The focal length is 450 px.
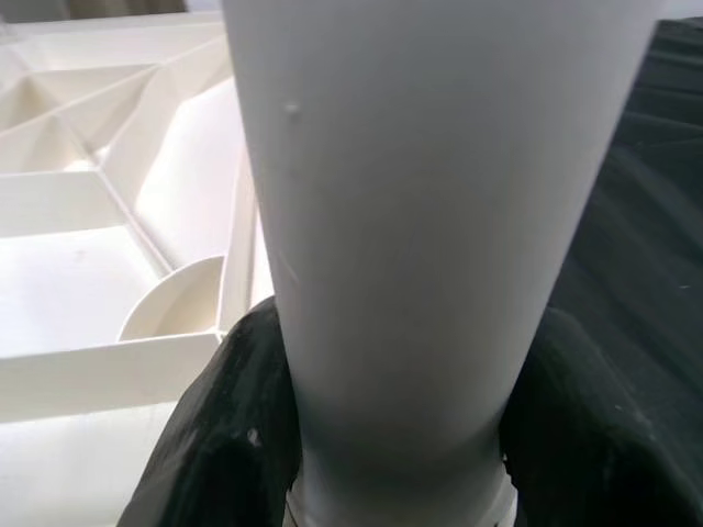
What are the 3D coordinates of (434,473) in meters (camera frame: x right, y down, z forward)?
(0.013, 0.032, 0.066)

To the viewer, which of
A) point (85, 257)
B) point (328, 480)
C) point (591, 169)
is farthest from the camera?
point (85, 257)

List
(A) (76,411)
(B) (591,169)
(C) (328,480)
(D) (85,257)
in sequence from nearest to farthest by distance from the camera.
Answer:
(B) (591,169) < (C) (328,480) < (A) (76,411) < (D) (85,257)

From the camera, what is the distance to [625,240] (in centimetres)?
20.4

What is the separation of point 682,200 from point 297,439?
0.802 ft

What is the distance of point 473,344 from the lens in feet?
0.174

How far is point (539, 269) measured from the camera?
5.2cm

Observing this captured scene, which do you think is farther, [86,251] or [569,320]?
[86,251]

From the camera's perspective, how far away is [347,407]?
60mm

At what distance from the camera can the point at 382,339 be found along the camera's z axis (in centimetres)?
5.3

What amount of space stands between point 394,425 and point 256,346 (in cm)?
2.3

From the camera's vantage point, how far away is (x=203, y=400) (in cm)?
6.0

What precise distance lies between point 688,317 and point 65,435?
0.705ft

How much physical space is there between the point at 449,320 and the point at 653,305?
0.532 ft

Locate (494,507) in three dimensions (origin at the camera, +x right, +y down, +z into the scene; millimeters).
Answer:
(25, 43, 76)

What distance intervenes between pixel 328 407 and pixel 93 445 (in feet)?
0.334

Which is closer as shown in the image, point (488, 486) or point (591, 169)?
point (591, 169)

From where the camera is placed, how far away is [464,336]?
2.06 inches

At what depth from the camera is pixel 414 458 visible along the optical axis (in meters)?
0.064

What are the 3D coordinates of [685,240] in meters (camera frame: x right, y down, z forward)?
(0.151, -0.008, 0.199)

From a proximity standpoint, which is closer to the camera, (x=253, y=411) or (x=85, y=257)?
(x=253, y=411)

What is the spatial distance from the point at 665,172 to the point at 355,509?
266 millimetres

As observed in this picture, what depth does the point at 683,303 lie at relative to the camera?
0.170m
